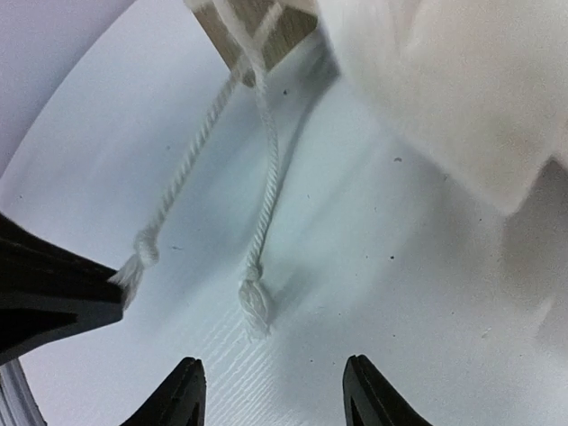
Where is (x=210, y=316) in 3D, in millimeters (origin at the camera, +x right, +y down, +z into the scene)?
(-39, 56, 156)

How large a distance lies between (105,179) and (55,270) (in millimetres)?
170

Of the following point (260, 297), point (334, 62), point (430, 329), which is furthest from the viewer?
point (334, 62)

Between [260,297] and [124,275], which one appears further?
[260,297]

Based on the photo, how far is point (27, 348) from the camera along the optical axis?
74 mm

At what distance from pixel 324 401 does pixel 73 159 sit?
0.29 m

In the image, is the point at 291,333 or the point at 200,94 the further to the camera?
the point at 200,94

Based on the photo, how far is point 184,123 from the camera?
207 mm

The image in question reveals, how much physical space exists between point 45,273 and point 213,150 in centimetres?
13.6

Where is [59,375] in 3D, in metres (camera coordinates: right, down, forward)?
(-0.179, 0.130, 0.179)

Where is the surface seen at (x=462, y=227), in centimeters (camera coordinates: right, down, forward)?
(8.5, 0.7, 13.1)

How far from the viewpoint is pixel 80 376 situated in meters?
0.17

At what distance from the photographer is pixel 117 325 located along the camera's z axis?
0.571ft

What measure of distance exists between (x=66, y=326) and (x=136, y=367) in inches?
4.09

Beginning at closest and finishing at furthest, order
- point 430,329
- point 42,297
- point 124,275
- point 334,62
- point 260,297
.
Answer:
point 42,297, point 124,275, point 430,329, point 260,297, point 334,62

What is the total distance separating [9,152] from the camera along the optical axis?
0.33 m

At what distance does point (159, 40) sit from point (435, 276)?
12.27 inches

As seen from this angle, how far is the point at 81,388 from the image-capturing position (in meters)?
0.17

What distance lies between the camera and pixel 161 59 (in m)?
0.25

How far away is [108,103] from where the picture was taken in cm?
25.7

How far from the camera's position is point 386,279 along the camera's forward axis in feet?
0.44

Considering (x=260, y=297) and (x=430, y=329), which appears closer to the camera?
(x=430, y=329)

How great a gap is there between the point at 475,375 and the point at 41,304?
0.17 m
